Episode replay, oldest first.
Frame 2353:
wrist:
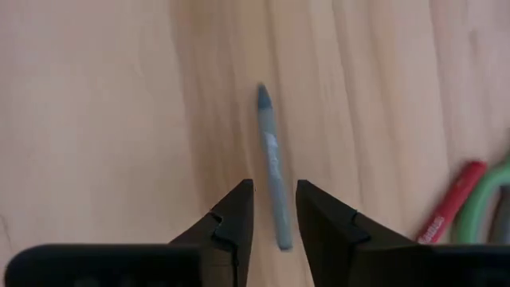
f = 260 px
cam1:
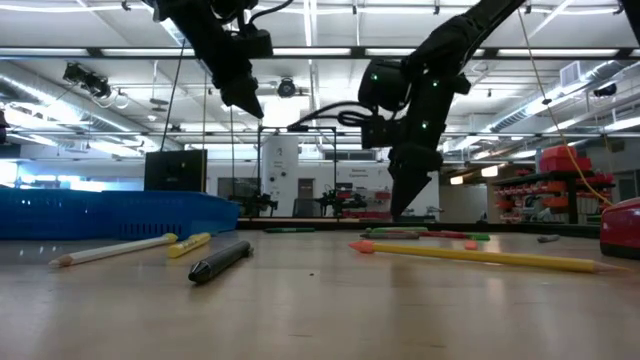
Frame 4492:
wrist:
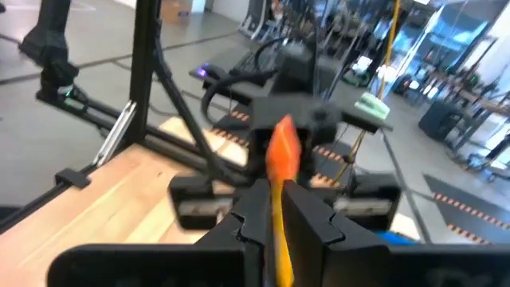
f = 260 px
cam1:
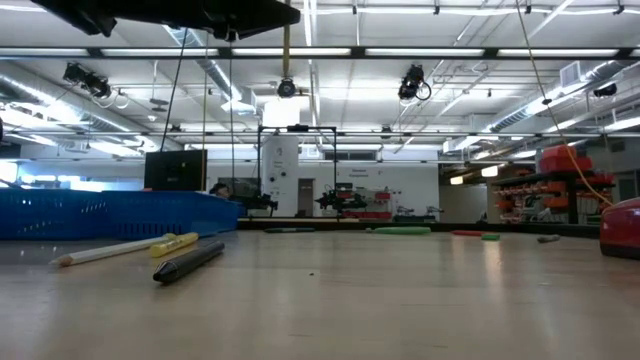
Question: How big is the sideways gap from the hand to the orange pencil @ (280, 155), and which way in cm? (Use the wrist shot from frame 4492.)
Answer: Right 0.5 centimeters

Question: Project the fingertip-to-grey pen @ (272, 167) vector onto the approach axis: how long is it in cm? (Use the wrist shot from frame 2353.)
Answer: Roughly 2.9 centimeters

